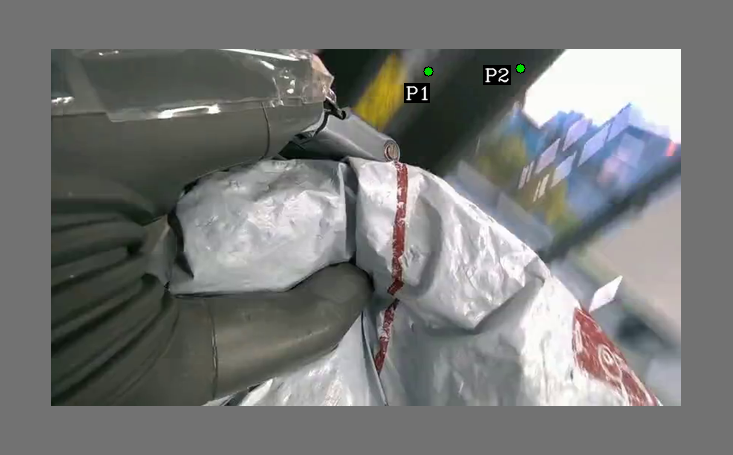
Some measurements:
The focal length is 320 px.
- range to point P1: 21.3 cm
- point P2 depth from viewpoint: 20.0 cm
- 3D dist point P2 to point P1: 5.8 cm
